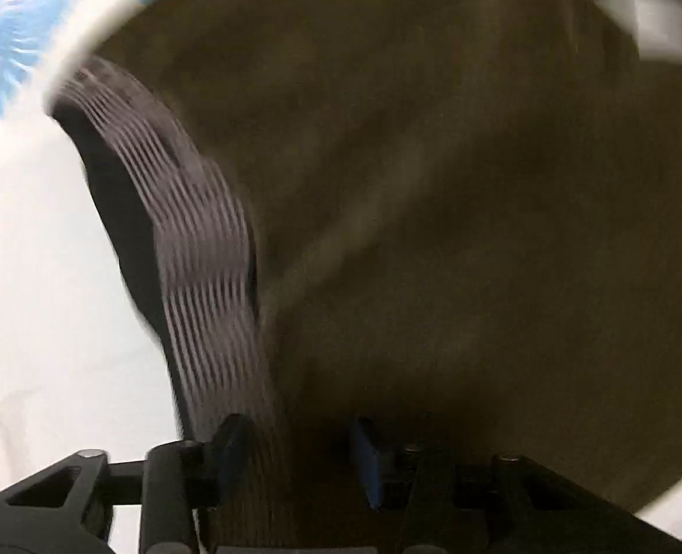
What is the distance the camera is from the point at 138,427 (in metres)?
0.183

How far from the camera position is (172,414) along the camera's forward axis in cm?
18.4

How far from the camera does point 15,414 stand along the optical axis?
0.185 meters

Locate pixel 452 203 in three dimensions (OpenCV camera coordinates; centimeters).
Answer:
(4.4, -2.9, 16.8)

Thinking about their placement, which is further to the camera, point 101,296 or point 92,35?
point 92,35

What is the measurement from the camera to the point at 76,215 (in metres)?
0.210

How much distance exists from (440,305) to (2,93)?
13.49 inches

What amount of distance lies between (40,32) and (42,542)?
376 millimetres

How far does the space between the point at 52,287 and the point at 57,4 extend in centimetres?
26.2

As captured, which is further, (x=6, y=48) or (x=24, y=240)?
(x=6, y=48)

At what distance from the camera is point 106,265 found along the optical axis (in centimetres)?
20.2

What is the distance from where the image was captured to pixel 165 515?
0.064 meters

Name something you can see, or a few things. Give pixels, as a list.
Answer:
- brown pants (457, 235)

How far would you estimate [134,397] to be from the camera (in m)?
0.186

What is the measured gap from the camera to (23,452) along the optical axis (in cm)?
17.9

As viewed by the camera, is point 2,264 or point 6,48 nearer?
point 2,264

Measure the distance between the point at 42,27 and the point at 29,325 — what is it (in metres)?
0.254

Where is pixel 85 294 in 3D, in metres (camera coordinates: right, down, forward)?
(-0.132, 0.007, 0.199)
